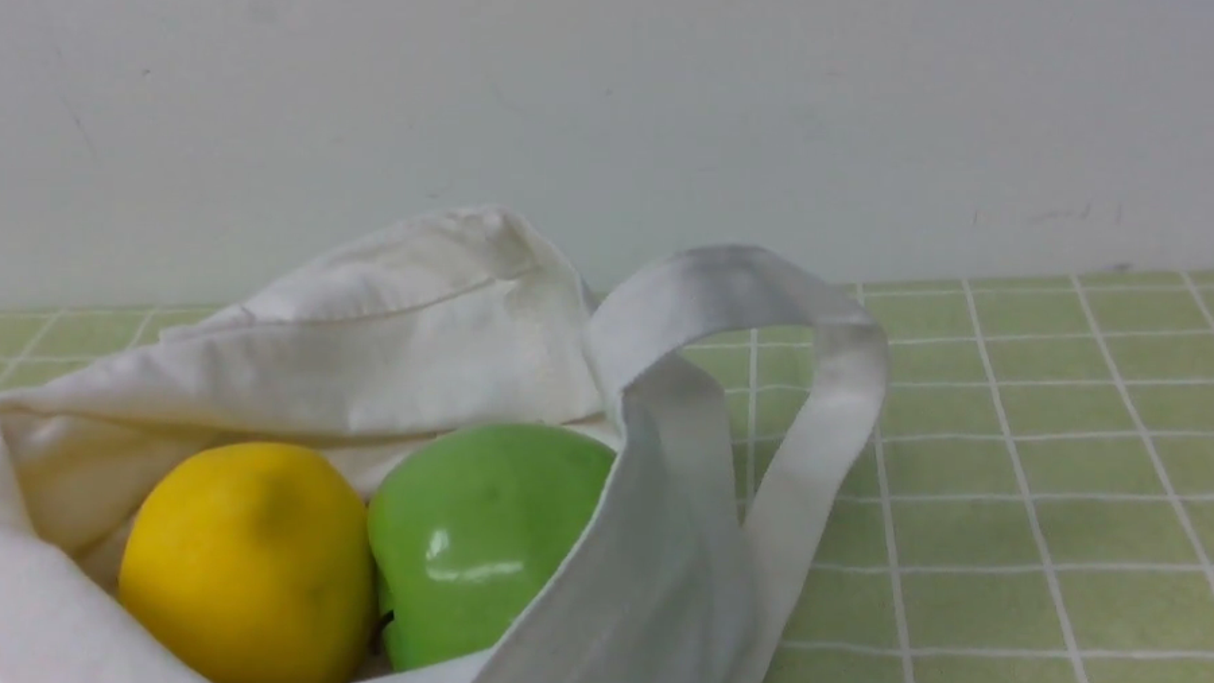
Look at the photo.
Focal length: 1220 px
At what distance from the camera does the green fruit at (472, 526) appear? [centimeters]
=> 28.2
